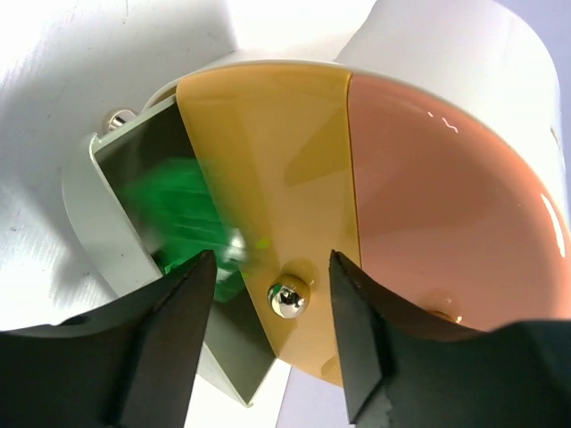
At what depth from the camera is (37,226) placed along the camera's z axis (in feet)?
0.661

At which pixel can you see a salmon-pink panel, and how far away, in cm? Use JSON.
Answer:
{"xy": [446, 178], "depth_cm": 11.4}

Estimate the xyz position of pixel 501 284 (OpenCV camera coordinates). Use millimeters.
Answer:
(79, 24, 126)

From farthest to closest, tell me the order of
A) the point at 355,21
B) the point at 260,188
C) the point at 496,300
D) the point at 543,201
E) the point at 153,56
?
the point at 355,21, the point at 153,56, the point at 260,188, the point at 496,300, the point at 543,201

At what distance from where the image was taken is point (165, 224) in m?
0.173

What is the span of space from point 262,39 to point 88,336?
0.346 metres

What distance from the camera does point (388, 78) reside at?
109 mm

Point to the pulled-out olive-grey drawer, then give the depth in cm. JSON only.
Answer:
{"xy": [103, 209], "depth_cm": 15.0}

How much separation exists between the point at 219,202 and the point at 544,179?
136 millimetres

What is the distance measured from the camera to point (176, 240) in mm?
179

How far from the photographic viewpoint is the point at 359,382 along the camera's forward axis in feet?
0.296

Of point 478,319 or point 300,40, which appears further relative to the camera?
point 300,40

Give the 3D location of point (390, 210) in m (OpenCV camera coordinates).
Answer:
(0.039, -0.003, 0.131)

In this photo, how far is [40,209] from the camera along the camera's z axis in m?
0.201

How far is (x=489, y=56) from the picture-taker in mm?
156

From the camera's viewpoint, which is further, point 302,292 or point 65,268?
point 65,268

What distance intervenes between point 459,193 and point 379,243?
39 mm

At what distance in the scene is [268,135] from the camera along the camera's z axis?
0.138m

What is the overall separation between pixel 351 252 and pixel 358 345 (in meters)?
0.065

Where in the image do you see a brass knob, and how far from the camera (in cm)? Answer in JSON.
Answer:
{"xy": [287, 300], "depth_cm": 18.2}
